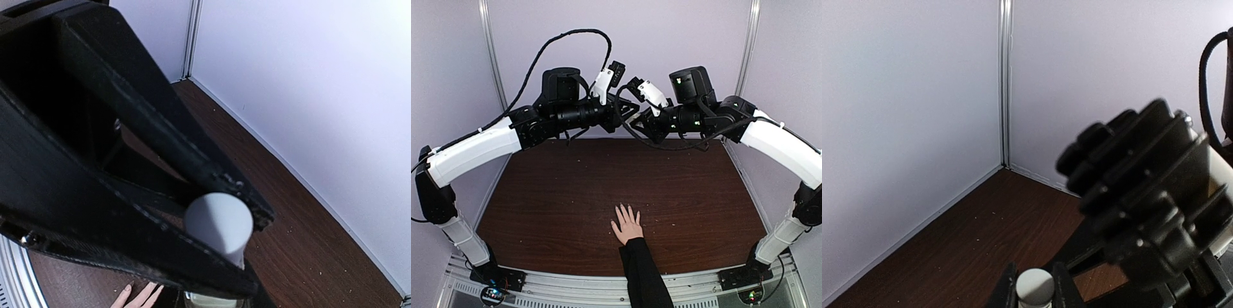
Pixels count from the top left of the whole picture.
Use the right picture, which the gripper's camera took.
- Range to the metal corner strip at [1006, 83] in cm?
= 74.0
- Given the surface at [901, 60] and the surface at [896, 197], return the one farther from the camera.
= surface at [896, 197]
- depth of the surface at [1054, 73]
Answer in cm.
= 64.2
